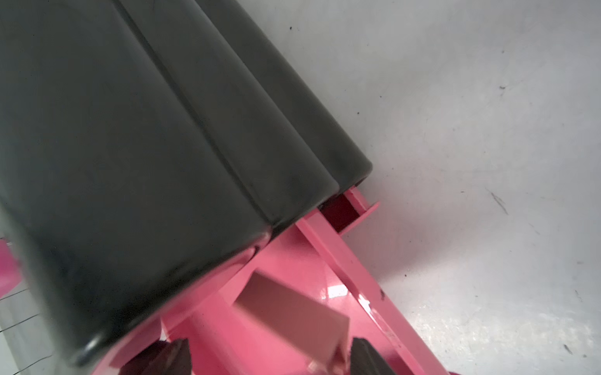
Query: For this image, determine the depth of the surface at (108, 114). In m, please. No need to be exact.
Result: Approx. 0.08m
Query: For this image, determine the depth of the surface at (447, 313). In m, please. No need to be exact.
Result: Approx. 0.19m
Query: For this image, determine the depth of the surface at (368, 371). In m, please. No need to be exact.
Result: Approx. 0.08m
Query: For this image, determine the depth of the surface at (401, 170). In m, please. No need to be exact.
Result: Approx. 0.18m
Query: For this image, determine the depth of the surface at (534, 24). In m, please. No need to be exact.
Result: Approx. 0.15m
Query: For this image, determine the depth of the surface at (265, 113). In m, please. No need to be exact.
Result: Approx. 0.10m
